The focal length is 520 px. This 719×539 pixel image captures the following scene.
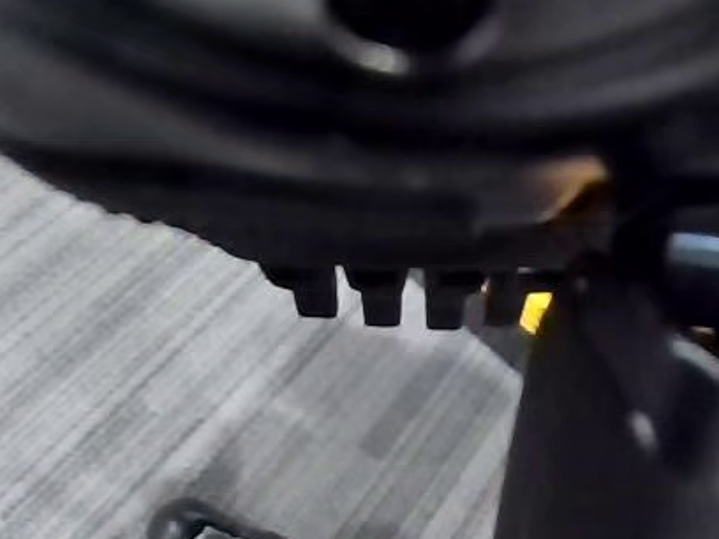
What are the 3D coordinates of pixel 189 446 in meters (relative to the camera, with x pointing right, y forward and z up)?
(-0.184, 0.571, -0.194)

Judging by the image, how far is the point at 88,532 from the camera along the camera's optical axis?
0.529 m

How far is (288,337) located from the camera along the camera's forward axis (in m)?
0.630

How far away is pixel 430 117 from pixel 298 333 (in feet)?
1.954

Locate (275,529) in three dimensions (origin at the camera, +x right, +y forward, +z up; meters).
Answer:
(-0.093, 0.551, -0.284)

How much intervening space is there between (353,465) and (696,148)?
23.17 inches

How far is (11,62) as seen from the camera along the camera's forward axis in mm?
52

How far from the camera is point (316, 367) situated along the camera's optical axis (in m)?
0.622

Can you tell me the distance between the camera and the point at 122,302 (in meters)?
0.619

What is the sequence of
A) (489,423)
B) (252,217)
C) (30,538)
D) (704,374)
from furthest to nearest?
1. (489,423)
2. (30,538)
3. (252,217)
4. (704,374)

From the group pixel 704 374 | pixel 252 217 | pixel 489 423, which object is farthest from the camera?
pixel 489 423

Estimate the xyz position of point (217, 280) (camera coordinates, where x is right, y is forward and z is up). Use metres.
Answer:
(-0.164, 0.642, -0.017)

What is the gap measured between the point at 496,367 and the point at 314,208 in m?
0.635

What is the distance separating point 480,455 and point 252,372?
0.951 feet

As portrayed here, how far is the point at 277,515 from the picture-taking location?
0.557 m

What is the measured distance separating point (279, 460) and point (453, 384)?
0.747ft

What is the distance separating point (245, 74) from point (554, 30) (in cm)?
2.7

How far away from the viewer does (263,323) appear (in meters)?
0.632

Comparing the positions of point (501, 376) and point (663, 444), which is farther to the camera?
point (501, 376)

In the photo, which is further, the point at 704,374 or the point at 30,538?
the point at 30,538

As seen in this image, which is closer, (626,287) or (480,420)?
(626,287)

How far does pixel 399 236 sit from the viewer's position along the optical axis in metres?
0.063

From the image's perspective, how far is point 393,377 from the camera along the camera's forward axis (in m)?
0.630
